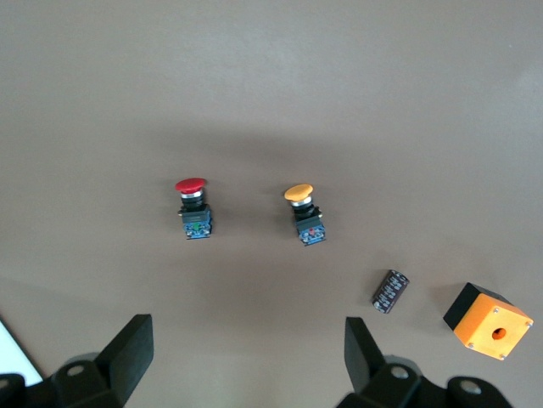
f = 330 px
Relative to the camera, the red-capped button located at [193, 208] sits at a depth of 43.8 centimetres.
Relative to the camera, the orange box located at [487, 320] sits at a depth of 46.5 centimetres.
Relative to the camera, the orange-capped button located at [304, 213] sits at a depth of 44.3 centimetres.
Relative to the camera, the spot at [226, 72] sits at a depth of 40.5 centimetres.
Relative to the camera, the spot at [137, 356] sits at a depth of 13.4 centimetres.
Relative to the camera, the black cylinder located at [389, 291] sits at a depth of 49.0 centimetres.
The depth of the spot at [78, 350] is 52.3 centimetres.
